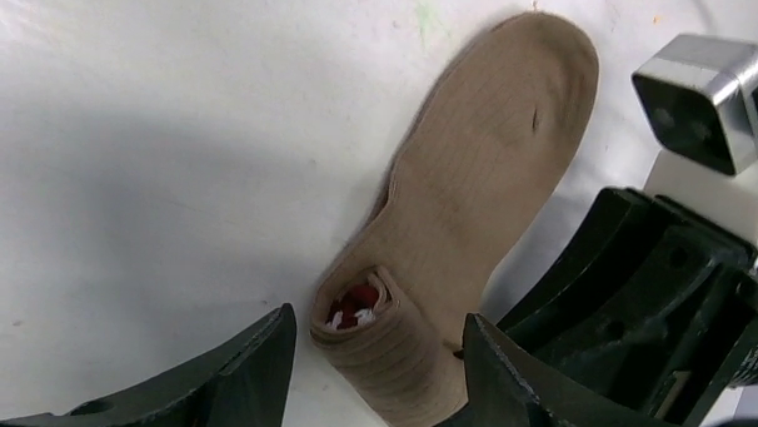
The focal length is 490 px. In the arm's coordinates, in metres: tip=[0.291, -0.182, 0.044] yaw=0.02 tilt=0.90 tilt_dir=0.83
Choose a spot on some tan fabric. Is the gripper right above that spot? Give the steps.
Tan fabric: pixel (488, 150)
Spot straight below the gripper: (321, 294)
Gap right in the picture ≈ 0.079 m
Gap up in the picture ≈ 0.047 m
Picture right, in the arm's axes = (cos(yaw), sin(yaw)) = (cos(0.02), sin(0.02)) = (1.000, 0.020)
Picture up, in the arm's axes = (-sin(yaw), cos(yaw)) = (-0.020, 1.000)
Move = gap right · picture right + gap up · picture up = 0.079 · (1.000, 0.020) + 0.047 · (-0.020, 1.000) = (0.078, 0.049) m
Target = tip + move = (0.291, -0.182) + (0.078, 0.049) = (0.369, -0.133) m
Length of the move = √(0.078² + 0.049²) = 0.092 m
Lined up (within 0.02 m)? 0.092 ≥ 0.02, so no
